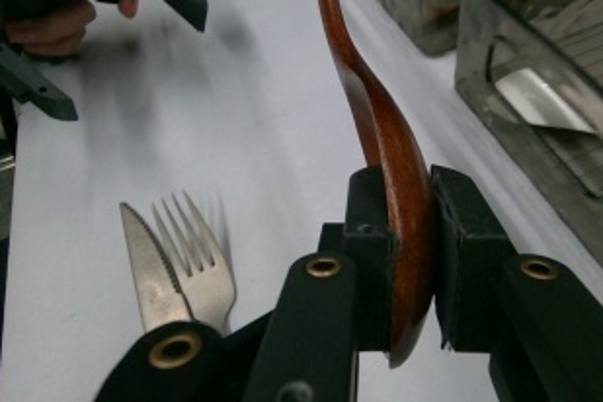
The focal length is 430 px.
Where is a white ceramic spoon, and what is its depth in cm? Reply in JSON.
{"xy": [541, 106], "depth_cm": 22.3}
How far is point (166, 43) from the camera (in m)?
0.317
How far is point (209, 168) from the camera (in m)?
0.243
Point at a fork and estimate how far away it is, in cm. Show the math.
Location: (194, 250)
Endpoints: (175, 275), (222, 255)
Apparent span = sqrt((222 - 175)^2 + (275 - 255)^2) = 51 px
Actual span ≈ 2.4 cm
Depth = focal length * actual span / apparent span = 430 * 2.4 / 51 = 20.2 cm
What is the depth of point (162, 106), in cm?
27.8
